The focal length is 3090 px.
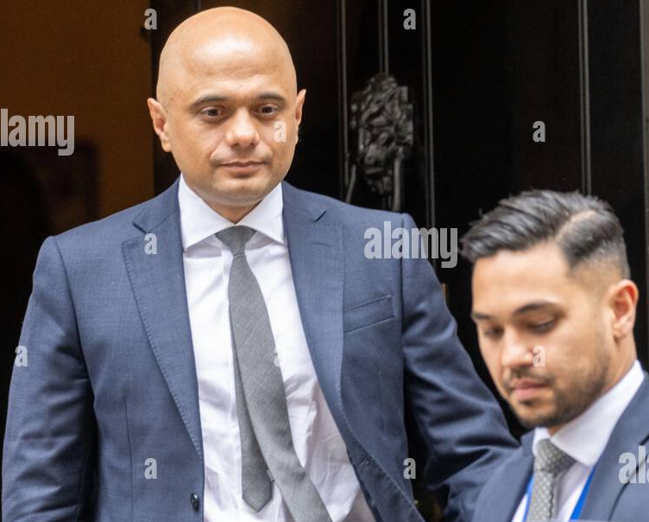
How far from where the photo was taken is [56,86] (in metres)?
12.5

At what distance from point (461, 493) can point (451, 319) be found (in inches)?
17.6

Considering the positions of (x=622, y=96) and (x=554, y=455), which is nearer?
(x=554, y=455)

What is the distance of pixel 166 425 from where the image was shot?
6.64m

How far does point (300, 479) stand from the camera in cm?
655

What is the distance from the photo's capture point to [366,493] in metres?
6.66

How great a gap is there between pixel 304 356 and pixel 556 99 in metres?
3.51

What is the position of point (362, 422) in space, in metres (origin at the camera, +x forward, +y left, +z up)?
(6.66, -0.08, -0.35)

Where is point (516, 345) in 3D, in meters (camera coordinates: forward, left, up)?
(5.25, -0.33, -0.14)

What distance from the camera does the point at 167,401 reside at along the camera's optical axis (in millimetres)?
6643

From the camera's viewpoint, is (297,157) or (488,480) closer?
(488,480)

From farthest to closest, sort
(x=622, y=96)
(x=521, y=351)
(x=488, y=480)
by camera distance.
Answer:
1. (x=622, y=96)
2. (x=488, y=480)
3. (x=521, y=351)

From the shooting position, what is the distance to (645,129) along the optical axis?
9714mm

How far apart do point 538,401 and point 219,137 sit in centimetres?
162

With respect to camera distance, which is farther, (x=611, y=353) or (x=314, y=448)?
(x=314, y=448)

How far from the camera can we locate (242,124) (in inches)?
260

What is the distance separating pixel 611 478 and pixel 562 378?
0.20 meters

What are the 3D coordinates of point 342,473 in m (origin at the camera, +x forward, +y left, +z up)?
(6.74, -0.04, -0.46)

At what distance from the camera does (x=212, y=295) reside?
22.6 ft

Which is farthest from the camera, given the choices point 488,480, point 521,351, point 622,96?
point 622,96

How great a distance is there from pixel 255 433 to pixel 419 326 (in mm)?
588

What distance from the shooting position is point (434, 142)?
10349 millimetres

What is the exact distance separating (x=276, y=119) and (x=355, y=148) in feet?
13.0
